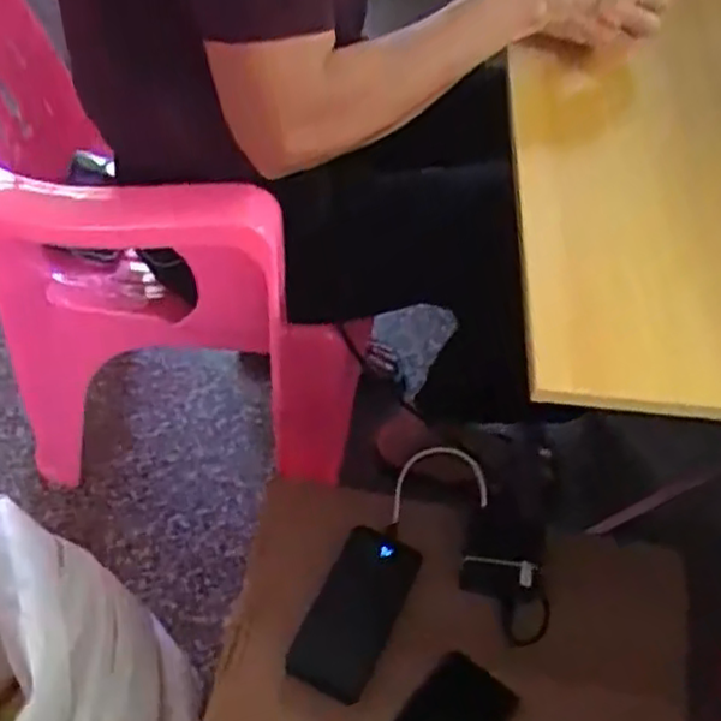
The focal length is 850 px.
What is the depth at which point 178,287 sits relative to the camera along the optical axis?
2.912 ft

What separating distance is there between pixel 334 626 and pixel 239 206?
39.3cm

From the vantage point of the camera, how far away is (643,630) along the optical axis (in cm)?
76.9

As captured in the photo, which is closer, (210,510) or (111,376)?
(210,510)

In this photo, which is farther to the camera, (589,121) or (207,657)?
(207,657)

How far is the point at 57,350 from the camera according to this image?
35.04 inches

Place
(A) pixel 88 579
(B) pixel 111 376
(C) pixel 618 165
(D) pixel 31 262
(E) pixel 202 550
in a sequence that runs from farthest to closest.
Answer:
1. (B) pixel 111 376
2. (E) pixel 202 550
3. (D) pixel 31 262
4. (A) pixel 88 579
5. (C) pixel 618 165

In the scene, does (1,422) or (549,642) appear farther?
(1,422)

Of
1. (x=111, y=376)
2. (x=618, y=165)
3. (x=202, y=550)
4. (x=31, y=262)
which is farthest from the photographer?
(x=111, y=376)

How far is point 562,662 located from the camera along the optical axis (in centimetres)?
76.2

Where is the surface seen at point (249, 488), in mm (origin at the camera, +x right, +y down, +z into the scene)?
(-139, 160, 1047)

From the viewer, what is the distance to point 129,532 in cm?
101.2

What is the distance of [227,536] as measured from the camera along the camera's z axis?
1.016 meters

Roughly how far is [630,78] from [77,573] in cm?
63.3

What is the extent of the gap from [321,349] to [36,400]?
0.352m

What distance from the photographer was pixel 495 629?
77.4 centimetres

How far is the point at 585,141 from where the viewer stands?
667 mm

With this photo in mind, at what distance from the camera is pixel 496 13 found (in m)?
0.657

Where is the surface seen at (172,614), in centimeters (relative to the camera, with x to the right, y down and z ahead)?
(-21.6, 29.2, 95.1)

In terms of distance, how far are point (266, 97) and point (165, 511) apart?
0.580 m

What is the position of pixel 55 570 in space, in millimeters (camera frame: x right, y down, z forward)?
(-267, 184, 726)

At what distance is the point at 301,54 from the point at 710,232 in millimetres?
316

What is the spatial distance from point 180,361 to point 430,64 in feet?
2.065
